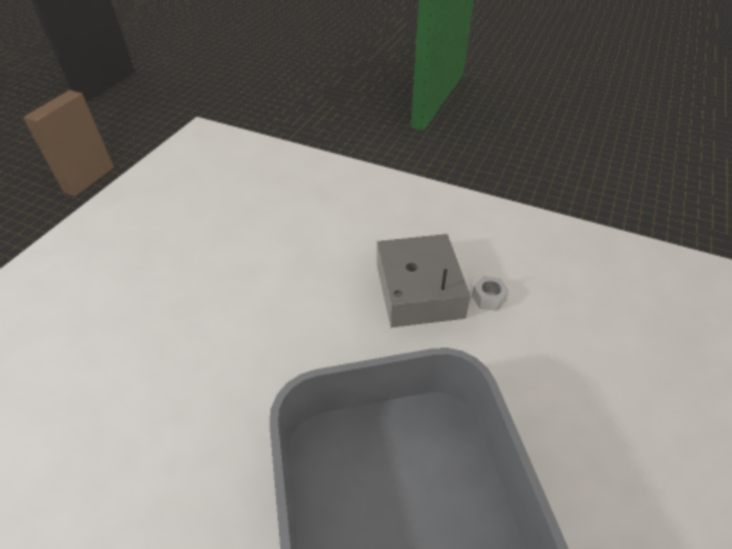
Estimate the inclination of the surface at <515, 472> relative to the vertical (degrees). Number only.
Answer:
0
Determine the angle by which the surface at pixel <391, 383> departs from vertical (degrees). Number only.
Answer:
0
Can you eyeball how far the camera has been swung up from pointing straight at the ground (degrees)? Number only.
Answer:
43
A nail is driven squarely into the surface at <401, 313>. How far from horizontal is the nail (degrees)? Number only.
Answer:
0
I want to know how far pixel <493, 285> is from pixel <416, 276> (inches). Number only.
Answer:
4
